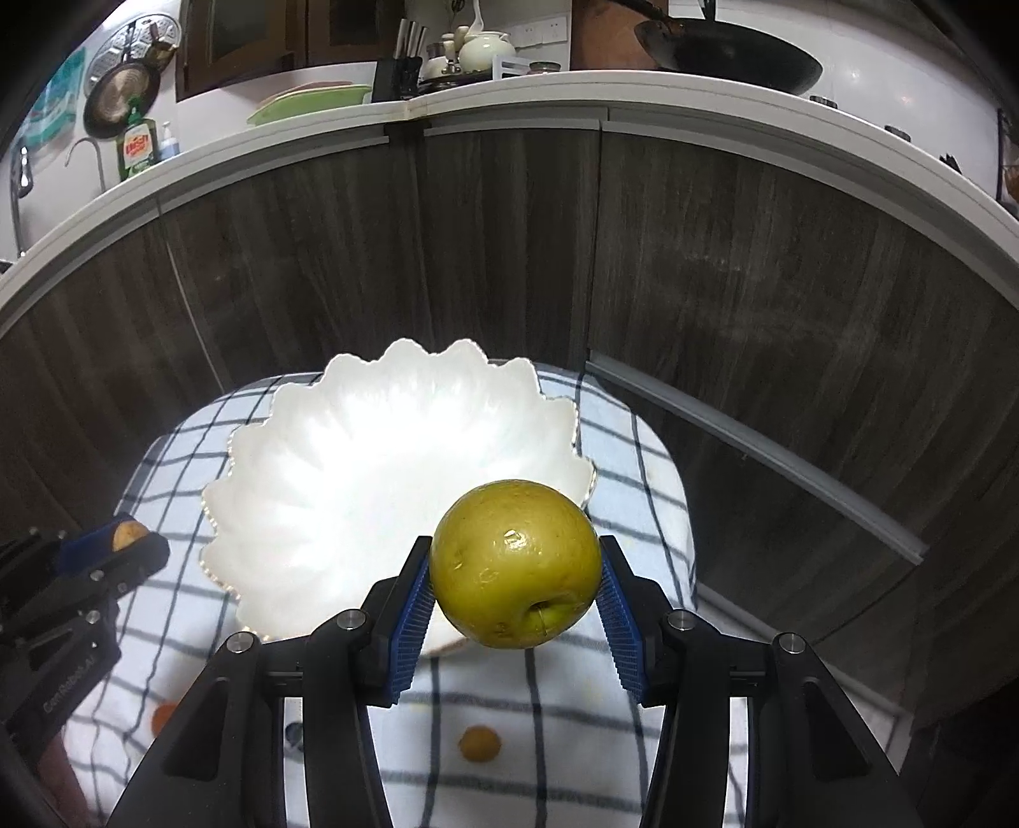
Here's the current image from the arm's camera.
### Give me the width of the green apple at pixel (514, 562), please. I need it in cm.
Approximately 4.2 cm

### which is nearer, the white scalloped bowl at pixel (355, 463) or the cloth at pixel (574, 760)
The cloth

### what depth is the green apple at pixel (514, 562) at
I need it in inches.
Approximately 3.3 in

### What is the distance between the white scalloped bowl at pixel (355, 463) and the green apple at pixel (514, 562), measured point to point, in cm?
Approximately 28.2 cm

